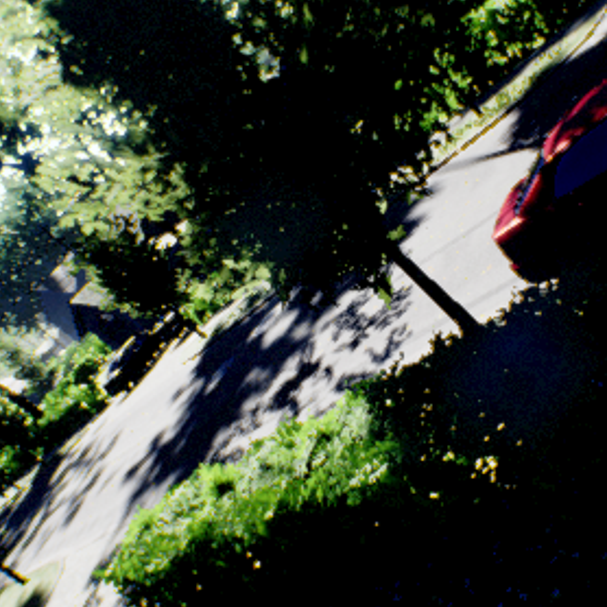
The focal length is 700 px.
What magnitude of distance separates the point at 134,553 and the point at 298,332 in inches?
355

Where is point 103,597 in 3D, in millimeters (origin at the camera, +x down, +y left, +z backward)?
(6118, 4056, -15299)

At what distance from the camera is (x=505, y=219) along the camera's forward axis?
8.55 m

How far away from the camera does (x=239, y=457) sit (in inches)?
578

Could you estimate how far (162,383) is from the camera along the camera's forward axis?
97.8 feet

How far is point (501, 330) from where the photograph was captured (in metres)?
5.69

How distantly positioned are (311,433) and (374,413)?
3.27 ft

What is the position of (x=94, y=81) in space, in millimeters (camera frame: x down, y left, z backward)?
(-2204, 2012, -7154)

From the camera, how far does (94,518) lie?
21.6m

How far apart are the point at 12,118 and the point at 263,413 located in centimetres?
1588

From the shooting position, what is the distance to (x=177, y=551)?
27.9ft

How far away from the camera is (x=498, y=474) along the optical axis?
561 centimetres

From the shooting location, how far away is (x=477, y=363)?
5689 mm

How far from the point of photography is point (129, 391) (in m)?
35.9

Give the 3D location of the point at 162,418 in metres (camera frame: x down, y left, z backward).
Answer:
(3.85, 4.60, -24.46)
